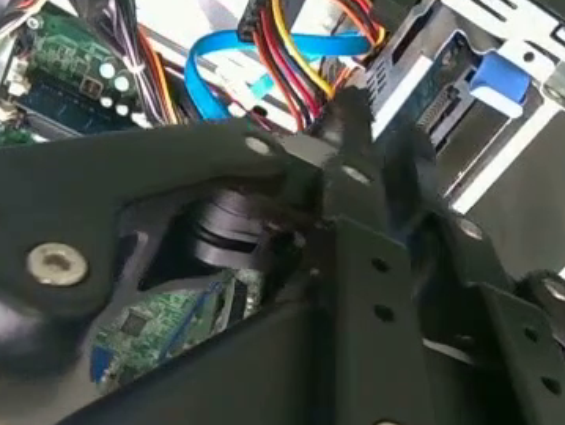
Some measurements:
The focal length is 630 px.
Q1. nearer the camera? the point at (18,27) or the point at (153,62)
A1. The point at (153,62).

Q2. i need the depth for the point at (427,104)
No need to be exact. Write numbers in words.
A2. Nineteen centimetres.

Q3. Assess if the point at (263,164) is at a larger distance from the camera than the point at (197,386).
A3. Yes.

Q4. What's the distance from my viewpoint to the point at (252,328)? No need to be exact. Write numbers in words.
A4. Eight centimetres.

